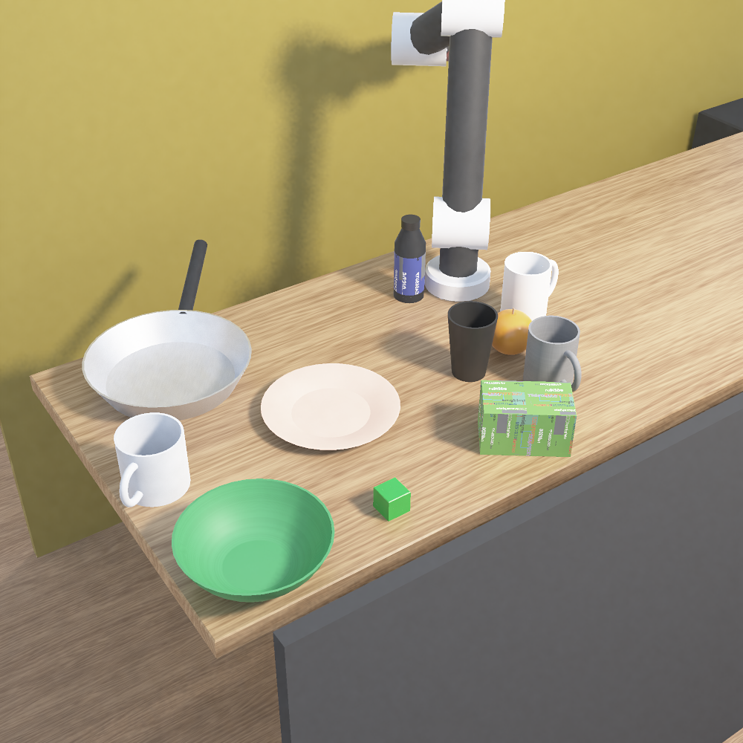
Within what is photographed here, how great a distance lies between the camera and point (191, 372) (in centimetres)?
153.7

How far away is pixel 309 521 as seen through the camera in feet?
4.113

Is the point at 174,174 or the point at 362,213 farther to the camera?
the point at 362,213

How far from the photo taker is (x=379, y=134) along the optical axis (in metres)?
2.027

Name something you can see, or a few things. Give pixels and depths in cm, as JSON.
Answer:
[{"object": "cube", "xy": [391, 498], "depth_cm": 128.1}, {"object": "mug", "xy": [154, 470], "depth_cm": 128.2}]

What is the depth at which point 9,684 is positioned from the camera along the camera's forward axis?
1831 millimetres

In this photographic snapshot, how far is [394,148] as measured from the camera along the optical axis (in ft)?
6.782

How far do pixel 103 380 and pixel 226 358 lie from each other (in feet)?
0.593

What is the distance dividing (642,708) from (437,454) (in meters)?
0.464

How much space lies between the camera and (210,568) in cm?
122.2

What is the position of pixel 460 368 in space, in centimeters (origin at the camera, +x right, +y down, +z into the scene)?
(12.8, -0.4, 151.6)

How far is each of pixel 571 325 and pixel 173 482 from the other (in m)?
0.600

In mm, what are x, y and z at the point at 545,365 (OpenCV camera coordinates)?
(245, -9, 1471)

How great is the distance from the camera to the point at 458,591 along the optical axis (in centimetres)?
102.3

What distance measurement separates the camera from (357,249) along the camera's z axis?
2.146 meters

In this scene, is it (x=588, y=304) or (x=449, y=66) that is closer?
(x=449, y=66)

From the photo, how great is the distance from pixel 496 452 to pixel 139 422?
0.468 metres

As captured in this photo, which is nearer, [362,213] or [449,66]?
[449,66]
